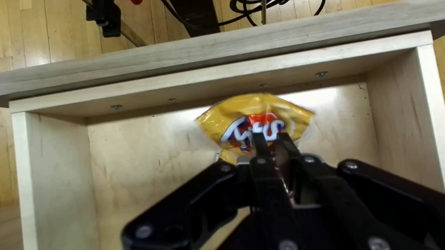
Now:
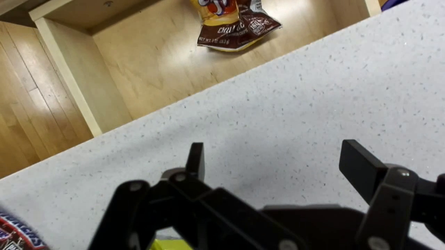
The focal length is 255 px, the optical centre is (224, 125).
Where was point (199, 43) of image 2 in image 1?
hidden
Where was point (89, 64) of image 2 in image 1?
[66, 167]
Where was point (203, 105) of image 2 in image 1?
out of view
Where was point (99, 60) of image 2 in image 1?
[84, 159]
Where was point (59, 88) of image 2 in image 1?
hidden
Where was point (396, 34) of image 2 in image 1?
out of view
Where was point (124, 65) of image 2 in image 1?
[113, 170]
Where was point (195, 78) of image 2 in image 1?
hidden
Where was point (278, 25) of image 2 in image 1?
hidden
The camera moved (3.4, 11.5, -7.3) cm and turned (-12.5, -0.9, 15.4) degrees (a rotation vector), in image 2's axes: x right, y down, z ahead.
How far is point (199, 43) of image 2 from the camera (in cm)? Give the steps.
In image 1: hidden, so can't triangulate
Depth by eye ~ 36.4 cm
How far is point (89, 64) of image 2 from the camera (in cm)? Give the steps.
In image 1: (66, 167)
Lens distortion: small
Without the rotation = (66, 167) rotated by (12.5, 0.9, -15.4) degrees = (85, 150)
Disparity in y = 150 - 64 = 86 px
Pixels from centre = 150 - 125 = 25 px
Depth = (focal length * move down - pixels from centre * move ahead) / disparity = (255 * 11.5 - 25 * (-7.3)) / 86 = (2932.5 - (-182.5)) / 86 = 3115 / 86 = 36.2 cm
